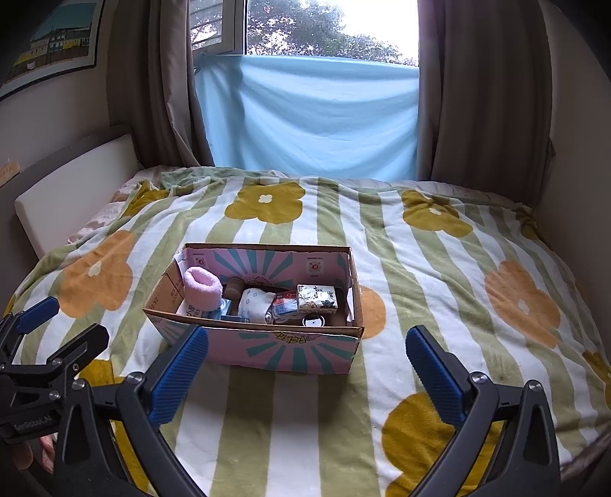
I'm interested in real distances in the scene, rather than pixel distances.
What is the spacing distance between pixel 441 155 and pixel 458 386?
41.97 inches

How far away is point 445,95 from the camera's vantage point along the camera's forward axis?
643mm

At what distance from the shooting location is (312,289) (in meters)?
0.386

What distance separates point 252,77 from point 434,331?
1210 mm

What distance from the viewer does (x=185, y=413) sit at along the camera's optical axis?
268mm

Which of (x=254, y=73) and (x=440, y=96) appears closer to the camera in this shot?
(x=440, y=96)

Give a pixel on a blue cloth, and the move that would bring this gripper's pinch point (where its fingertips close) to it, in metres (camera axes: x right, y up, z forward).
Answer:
[309,122], offset (0.018, 0.694, 0.848)

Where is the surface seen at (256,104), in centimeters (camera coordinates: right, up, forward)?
(-24.0, 75.6, 93.8)

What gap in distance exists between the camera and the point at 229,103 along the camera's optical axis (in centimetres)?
93.4

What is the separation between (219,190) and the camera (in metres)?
0.799

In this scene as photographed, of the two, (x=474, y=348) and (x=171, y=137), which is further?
(x=171, y=137)

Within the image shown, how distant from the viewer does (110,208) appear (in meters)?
0.629

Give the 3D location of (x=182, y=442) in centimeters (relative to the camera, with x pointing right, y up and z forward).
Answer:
(-18.0, -26.5, 23.0)

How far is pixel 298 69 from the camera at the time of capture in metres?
0.811

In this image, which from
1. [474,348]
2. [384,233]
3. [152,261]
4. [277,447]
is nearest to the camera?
[277,447]

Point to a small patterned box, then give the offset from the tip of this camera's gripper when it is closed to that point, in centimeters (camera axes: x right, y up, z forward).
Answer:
(316,298), offset (1.7, -2.4, 24.1)

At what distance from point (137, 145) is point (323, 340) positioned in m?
1.285

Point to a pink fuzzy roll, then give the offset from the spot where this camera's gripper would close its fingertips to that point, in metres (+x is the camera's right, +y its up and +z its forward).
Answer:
(202,287), offset (-0.165, -0.005, 0.216)

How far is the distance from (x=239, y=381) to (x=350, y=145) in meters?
1.075

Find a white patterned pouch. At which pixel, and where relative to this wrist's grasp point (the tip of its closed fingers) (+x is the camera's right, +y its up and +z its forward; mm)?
[253,303], offset (-87, -35, 251)

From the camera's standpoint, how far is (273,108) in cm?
94.4
